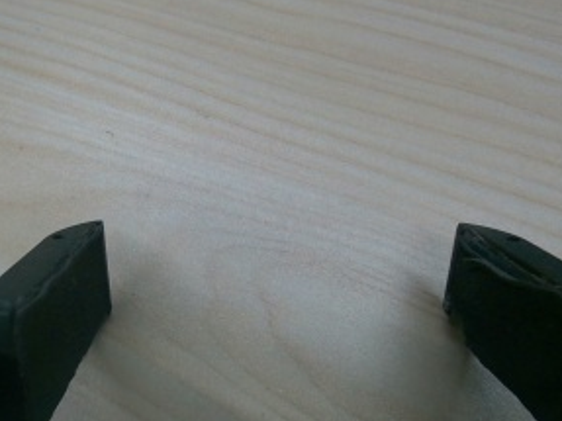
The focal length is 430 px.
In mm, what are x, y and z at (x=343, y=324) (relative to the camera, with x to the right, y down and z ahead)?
(15, 27, 103)

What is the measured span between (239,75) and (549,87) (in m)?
0.101

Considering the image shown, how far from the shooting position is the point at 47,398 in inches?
2.43

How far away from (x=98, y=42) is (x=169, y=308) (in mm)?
100

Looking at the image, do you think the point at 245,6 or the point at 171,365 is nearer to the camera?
the point at 171,365

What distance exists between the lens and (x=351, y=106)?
0.449 ft

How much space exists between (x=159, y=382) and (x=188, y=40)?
112 mm

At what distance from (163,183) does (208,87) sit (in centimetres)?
3.9

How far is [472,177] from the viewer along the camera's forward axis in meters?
0.127

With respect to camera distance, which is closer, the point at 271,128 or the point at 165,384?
the point at 165,384

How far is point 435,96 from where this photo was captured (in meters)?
0.142

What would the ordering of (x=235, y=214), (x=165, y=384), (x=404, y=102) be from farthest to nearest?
(x=404, y=102), (x=235, y=214), (x=165, y=384)

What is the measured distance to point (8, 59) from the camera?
13.6 centimetres

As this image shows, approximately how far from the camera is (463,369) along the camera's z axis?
10.0 centimetres

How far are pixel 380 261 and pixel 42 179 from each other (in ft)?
0.314

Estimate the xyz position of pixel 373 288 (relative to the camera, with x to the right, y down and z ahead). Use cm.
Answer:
(2.2, 1.9, 10.8)

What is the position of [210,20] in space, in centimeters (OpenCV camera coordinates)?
(-2.6, -6.9, 15.3)

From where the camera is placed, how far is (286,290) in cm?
10.5

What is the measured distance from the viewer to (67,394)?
0.089 m

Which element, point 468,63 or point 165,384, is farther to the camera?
point 468,63

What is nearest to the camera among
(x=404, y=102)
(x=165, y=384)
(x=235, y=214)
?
(x=165, y=384)

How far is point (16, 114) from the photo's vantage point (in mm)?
125

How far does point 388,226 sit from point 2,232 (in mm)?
103
